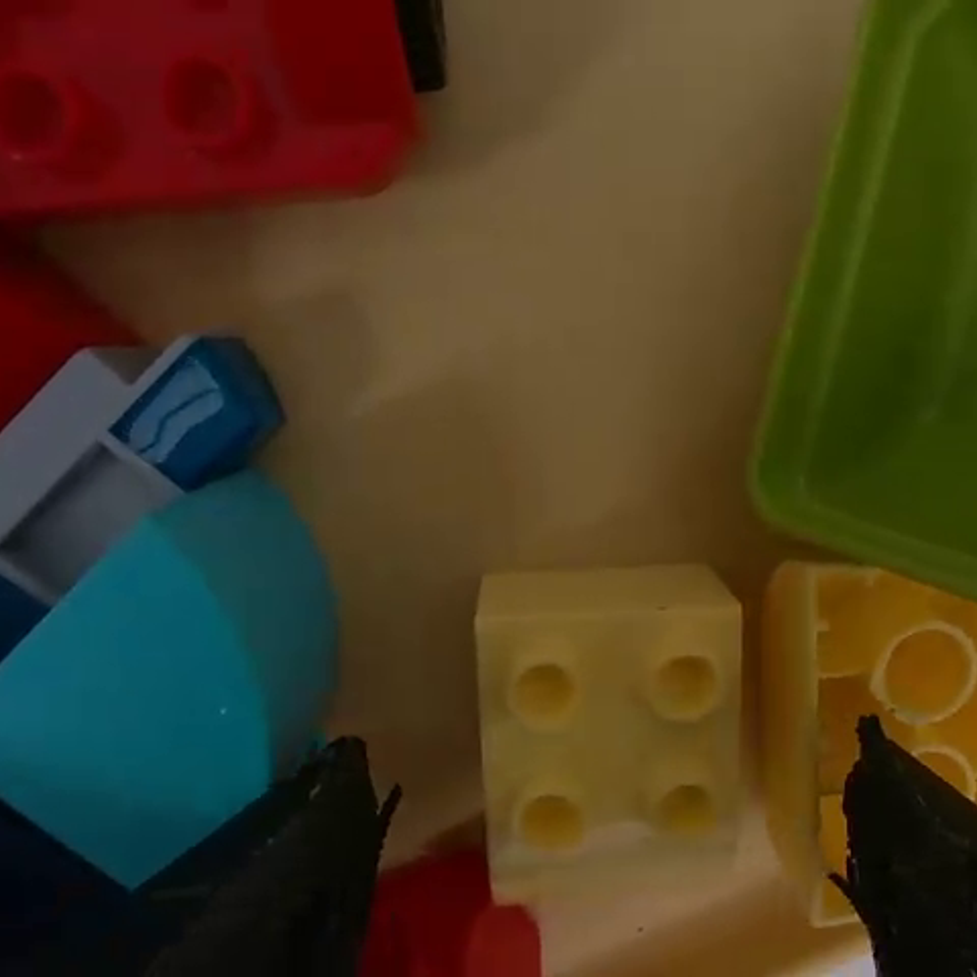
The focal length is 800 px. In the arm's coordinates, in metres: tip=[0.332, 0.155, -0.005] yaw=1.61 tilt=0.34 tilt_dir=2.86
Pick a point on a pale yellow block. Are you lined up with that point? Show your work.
Pale yellow block: at (607, 666)
Going straight down, the gripper lands at: (602, 764)
Offset right in the picture: about 0.002 m
Offset up in the picture: about 0.013 m
Picture right, in the arm's axes = (cos(yaw), sin(yaw)) = (cos(1.61), sin(1.61)) = (-0.039, 0.999)
Picture up, in the arm's axes = (-sin(yaw), cos(yaw)) = (-0.999, -0.039)
Move = offset right * picture right + offset up * picture up = 0.002 * (-0.039, 0.999) + 0.013 * (-0.999, -0.039) = (-0.013, 0.001) m
Goal = tip + move = (0.332, 0.155) + (-0.013, 0.001) = (0.319, 0.156) m
Length of the move = sqrt((-0.013)^2 + 0.001^2) = 0.013 m
Lined up (within 0.02 m)? 0.013 < 0.02, so yes
